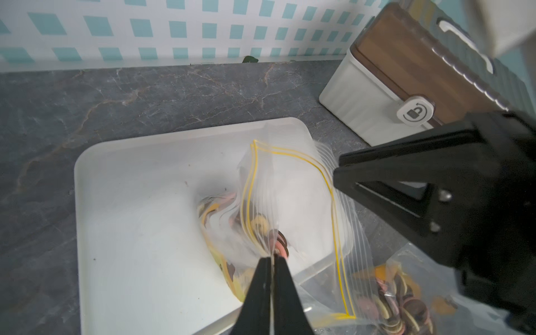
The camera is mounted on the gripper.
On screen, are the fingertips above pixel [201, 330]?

yes

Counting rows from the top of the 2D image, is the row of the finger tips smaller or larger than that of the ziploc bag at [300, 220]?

larger

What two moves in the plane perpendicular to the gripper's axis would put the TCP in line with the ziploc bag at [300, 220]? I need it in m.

0.053 right, 0.147 down

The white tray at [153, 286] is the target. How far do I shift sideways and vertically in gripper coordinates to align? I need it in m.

0.145 left, 0.145 down

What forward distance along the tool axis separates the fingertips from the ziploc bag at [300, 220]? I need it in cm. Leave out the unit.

19.0

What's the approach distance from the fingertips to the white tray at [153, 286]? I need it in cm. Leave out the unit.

8.0

